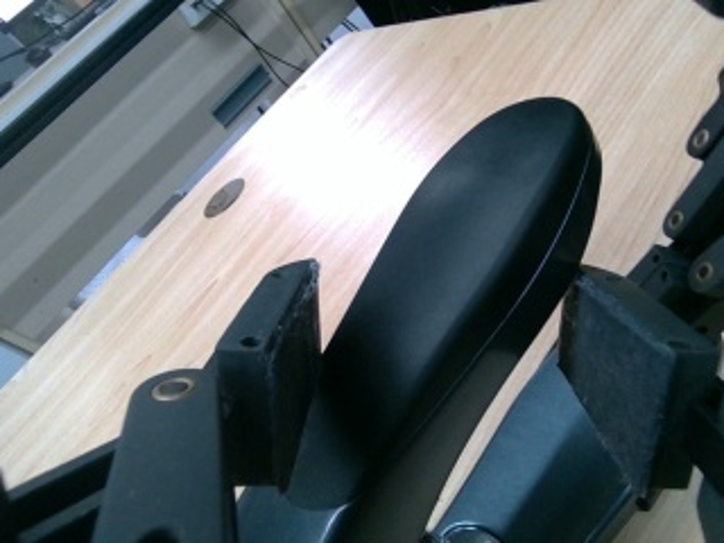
Out of pixel column 473, row 222 and pixel column 614, row 182, closest to the camera is pixel column 473, row 222.
The estimated depth of pixel column 670, row 195 from the camera is 0.202 m.
Pixel column 421, row 415 has a depth from the camera of 0.080 m.
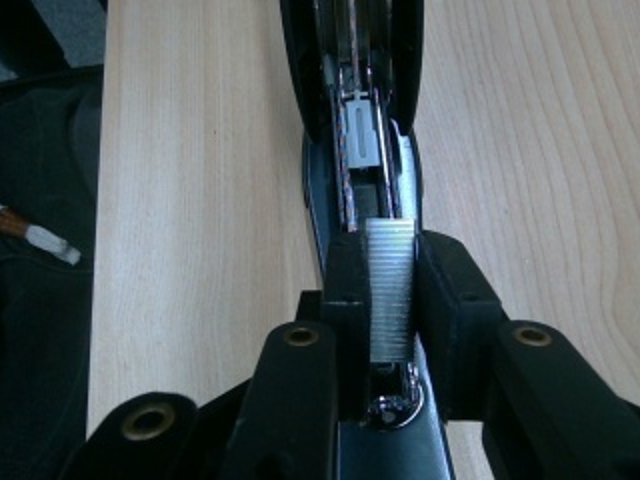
Out of pixel column 401, row 287 and pixel column 309, row 197, closest to the camera is pixel column 401, row 287.
The estimated depth of pixel column 169, row 75 from the camera is 0.232 m.
Pixel column 313, row 161 has a depth from the camera of 0.191 m.
